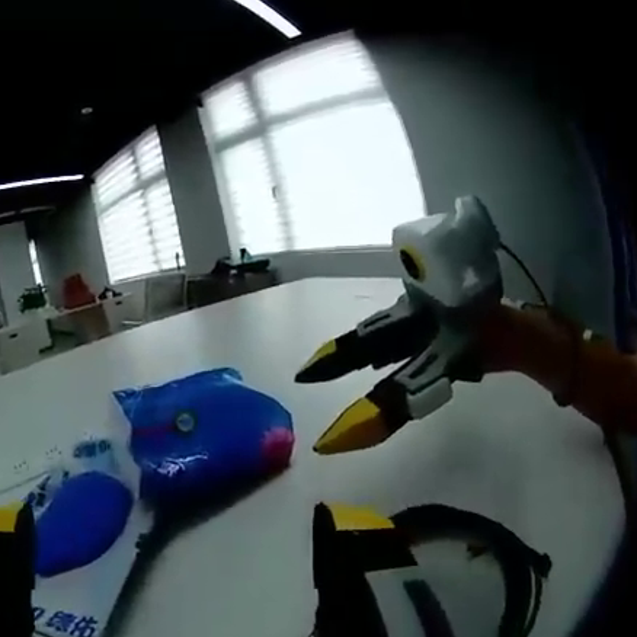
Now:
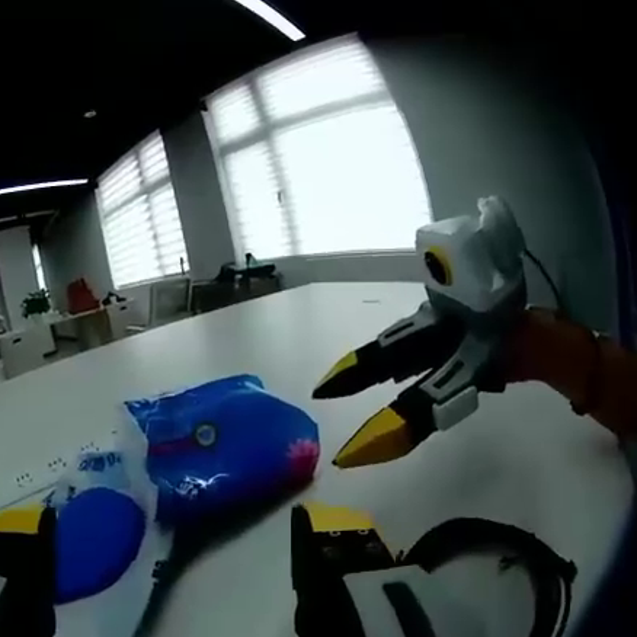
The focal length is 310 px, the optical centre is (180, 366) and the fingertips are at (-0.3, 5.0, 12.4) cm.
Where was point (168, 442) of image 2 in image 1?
[149, 428]
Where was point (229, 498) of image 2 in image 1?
[208, 478]
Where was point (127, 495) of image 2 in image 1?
[115, 477]
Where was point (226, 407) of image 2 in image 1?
[204, 398]
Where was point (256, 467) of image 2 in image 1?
[233, 451]
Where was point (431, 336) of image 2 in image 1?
[407, 327]
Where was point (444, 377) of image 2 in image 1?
[418, 369]
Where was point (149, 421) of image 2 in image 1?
[133, 409]
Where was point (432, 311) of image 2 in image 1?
[409, 304]
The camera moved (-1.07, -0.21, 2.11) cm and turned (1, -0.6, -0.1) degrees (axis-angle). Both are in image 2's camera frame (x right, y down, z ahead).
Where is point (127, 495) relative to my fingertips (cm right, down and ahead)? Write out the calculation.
Same point in image 1: (115, 477)
Lens distortion: too large to triangulate
Depth ≈ 22.3 cm
Right of the camera ≈ -4.1 cm
Down from the camera ≈ 10.0 cm
Offset = (right, down, depth) − fingertips = (-4.1, 10.0, 22.3) − (-0.3, 5.0, 12.4) = (-3.8, 5.0, 9.9) cm
If I closed now, would that point be between the fingertips? no
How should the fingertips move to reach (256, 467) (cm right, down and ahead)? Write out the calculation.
Same point in image 1: (233, 451)
Lens distortion: too large to triangulate
Depth ≈ 20.5 cm
Right of the camera ≈ 5.4 cm
Down from the camera ≈ 7.1 cm
Offset = (right, down, depth) − fingertips = (5.4, 7.1, 20.5) − (-0.3, 5.0, 12.4) = (5.7, 2.1, 8.1) cm
If I closed now, would that point be between the fingertips? no
